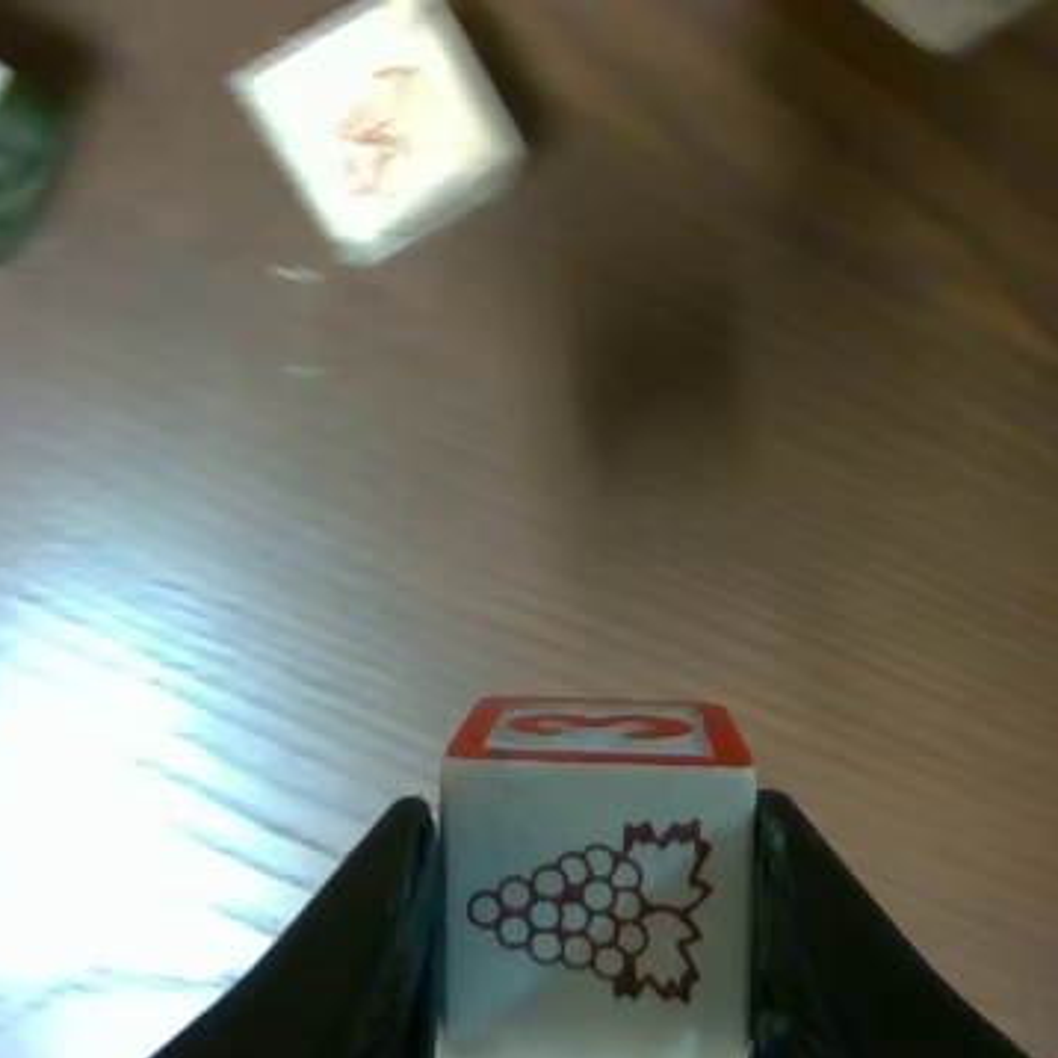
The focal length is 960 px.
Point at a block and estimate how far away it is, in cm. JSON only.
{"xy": [595, 787], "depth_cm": 8.5}
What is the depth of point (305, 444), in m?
0.184
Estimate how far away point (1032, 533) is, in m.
0.212
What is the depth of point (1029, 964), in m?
0.227
